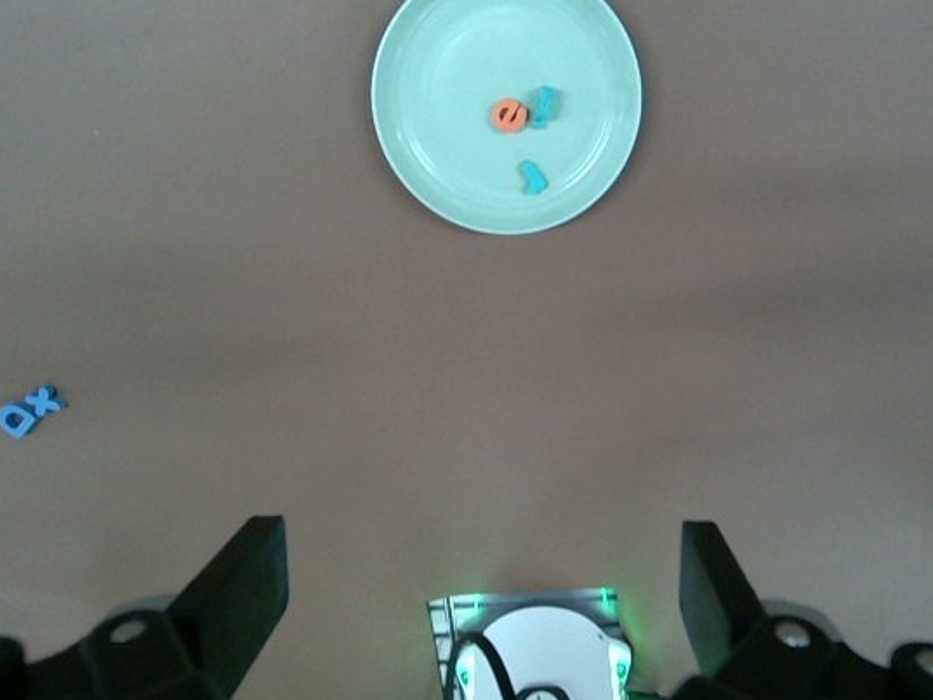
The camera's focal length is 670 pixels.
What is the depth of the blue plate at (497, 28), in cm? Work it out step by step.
Real span ~ 19.7 cm
Edges: (372, 95), (640, 95)
Apparent span = 640 - 372 = 268 px
Distance = focal length * real span / apparent span = 670 * 19.7 / 268 = 49.2 cm
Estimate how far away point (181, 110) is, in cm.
51.8
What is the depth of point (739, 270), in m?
0.570
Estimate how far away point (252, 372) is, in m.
0.600
